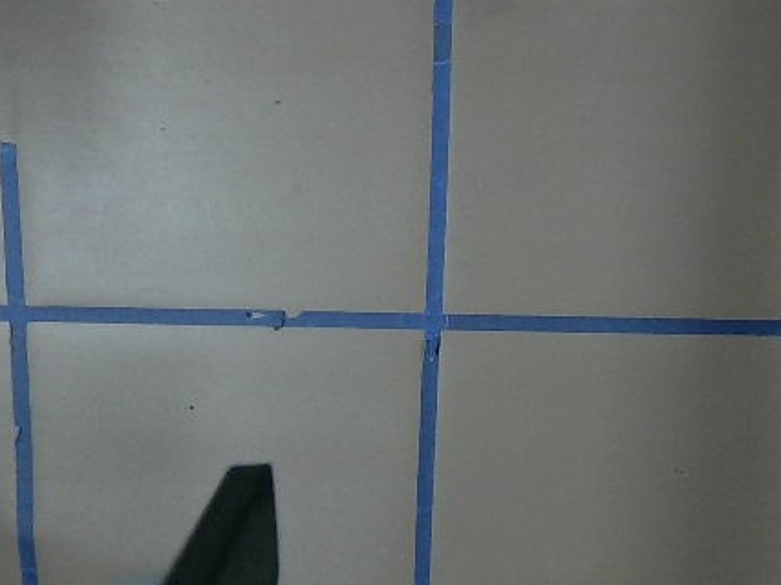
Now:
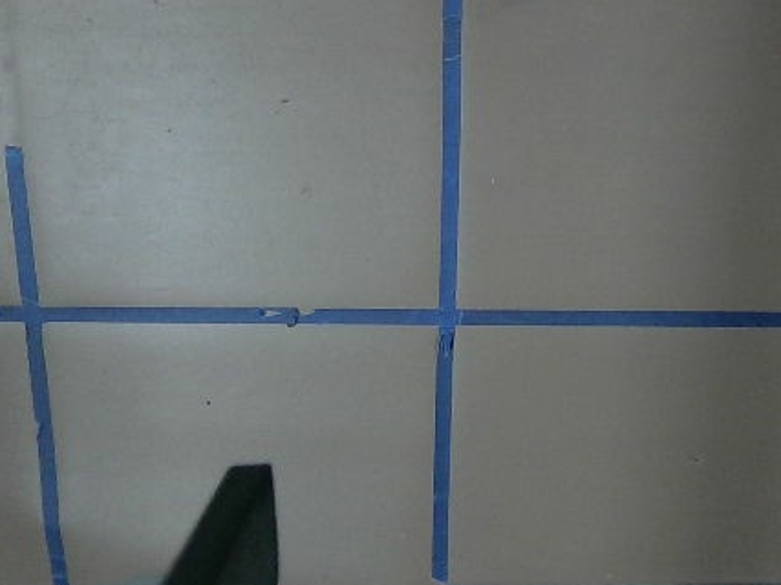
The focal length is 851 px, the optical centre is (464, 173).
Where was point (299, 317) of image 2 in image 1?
[285, 319]
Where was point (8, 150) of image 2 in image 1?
[2, 147]
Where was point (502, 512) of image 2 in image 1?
[485, 526]
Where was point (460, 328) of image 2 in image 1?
[445, 333]
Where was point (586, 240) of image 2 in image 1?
[571, 245]
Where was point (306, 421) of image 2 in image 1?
[289, 428]
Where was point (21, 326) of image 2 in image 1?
[5, 325]
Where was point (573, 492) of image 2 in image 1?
[558, 505]
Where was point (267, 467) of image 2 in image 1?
on the gripper
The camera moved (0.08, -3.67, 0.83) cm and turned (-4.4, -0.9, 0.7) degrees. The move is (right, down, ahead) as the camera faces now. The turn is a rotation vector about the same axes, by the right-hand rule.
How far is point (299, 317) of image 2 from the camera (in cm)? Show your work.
Match in image 1: (285, 319)
Lens distortion: small
Without the rotation = (285, 319) rotated by (4.4, 0.9, -0.7) degrees = (302, 254)
Parallax in y = 254 − 317 = -63 px
Pixels from centre = 254 − 173 = 81 px
Depth = (focal length × move down − pixels from centre × move ahead) ÷ parallax = (851 × (-3.67) − 81 × 0.83) ÷ (-63) = (-3123.17 − 67.23) ÷ (-63) = -3190.4 ÷ (-63) = 50.6 cm
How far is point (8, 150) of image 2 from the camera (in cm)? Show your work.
Match in image 1: (2, 147)
Lens distortion: small
Without the rotation = (2, 147) rotated by (4.4, 0.9, -0.7) degrees = (16, 87)
Parallax in y = 87 − 150 = -63 px
Pixels from centre = 87 − 173 = -86 px
Depth = (focal length × move down − pixels from centre × move ahead) ÷ parallax = (851 × (-3.67) − (-86) × 0.83) ÷ (-63) = (-3123.17 − (-71.38)) ÷ (-63) = -3051.79 ÷ (-63) = 48.4 cm
